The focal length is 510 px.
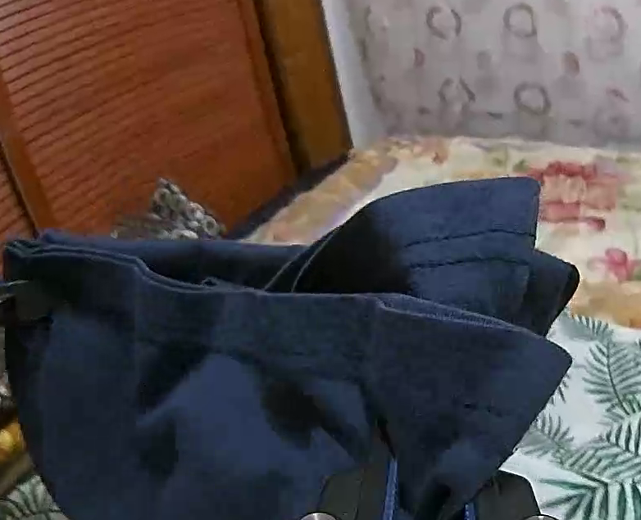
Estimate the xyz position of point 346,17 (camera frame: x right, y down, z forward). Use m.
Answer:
(0.073, -1.082, 2.080)

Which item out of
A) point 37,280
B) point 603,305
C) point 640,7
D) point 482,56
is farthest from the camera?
point 482,56

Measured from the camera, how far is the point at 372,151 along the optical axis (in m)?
1.36

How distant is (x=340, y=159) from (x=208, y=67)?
0.46m

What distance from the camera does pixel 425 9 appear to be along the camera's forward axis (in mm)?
1843

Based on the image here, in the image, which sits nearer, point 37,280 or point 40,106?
point 37,280

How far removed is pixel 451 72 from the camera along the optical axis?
6.320ft

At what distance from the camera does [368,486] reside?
8.7 centimetres

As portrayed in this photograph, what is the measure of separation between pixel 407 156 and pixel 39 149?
0.90m

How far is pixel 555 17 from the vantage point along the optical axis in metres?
1.55

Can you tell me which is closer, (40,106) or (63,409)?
(63,409)

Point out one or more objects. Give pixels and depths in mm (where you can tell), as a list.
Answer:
- slatted wardrobe [52,25]: 811 mm
- garment [240,377]

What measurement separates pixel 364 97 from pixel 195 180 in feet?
4.33

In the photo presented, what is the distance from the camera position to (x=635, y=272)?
70.8 centimetres

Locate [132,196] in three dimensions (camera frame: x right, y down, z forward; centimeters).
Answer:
(-40.5, -13.8, 102.5)

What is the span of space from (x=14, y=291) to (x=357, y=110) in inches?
88.54

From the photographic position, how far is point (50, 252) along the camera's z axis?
0.642 feet

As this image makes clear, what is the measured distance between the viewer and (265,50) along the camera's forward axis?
125.0 cm
